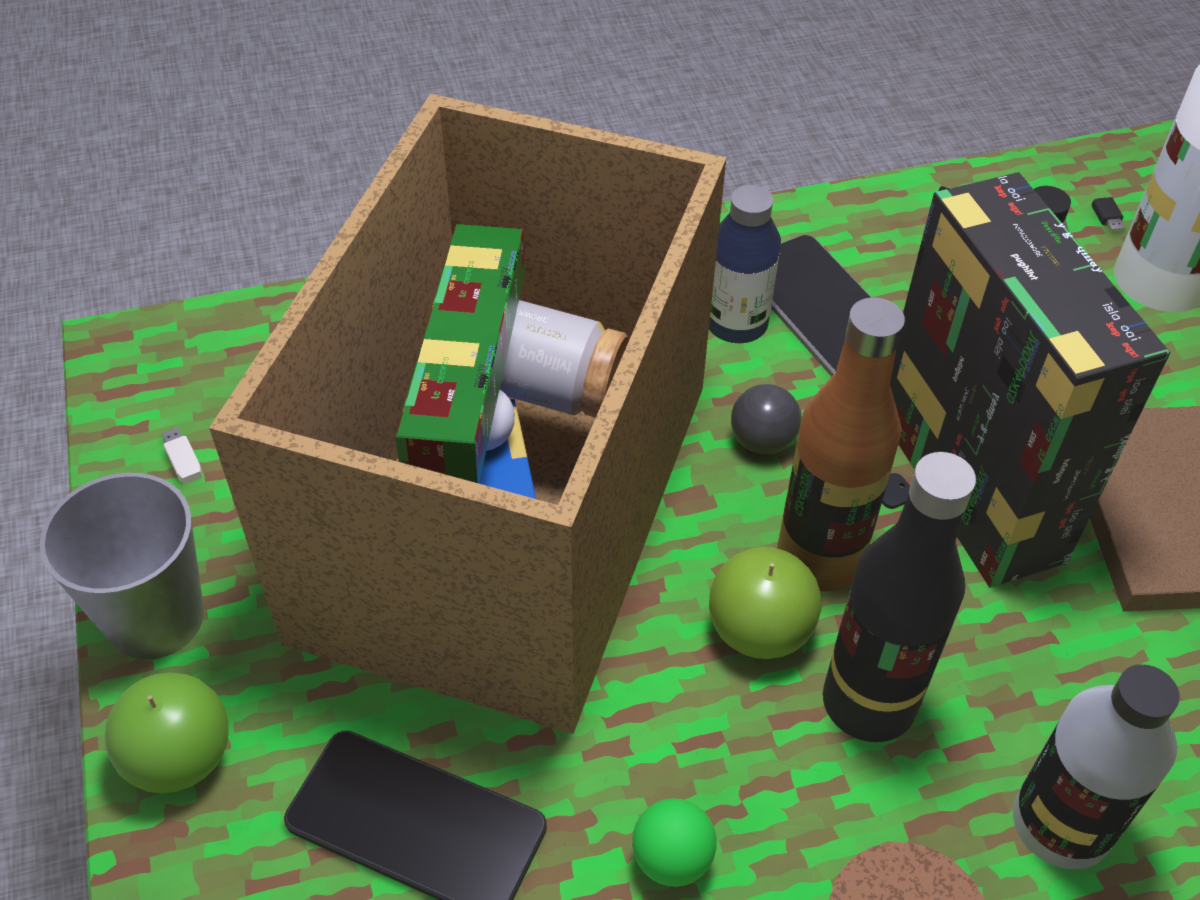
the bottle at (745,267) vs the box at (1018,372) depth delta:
18.4 cm
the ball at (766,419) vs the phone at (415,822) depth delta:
15.0 cm
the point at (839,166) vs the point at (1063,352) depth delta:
144.8 cm
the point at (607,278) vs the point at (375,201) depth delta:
12.8 cm
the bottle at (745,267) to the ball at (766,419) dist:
12.0 cm
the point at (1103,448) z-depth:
82.6 cm
